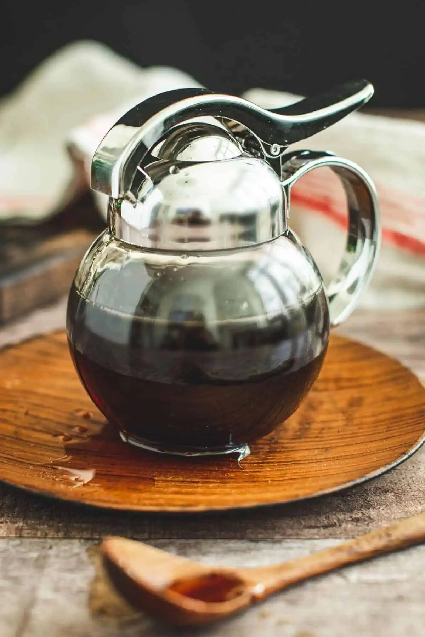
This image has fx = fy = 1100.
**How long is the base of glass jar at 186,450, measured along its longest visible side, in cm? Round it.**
5cm

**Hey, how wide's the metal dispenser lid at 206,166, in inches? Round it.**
2in

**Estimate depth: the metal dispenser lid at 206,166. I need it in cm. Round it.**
39cm

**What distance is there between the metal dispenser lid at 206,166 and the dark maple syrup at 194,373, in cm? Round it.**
7cm

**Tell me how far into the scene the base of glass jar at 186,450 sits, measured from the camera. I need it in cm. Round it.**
41cm

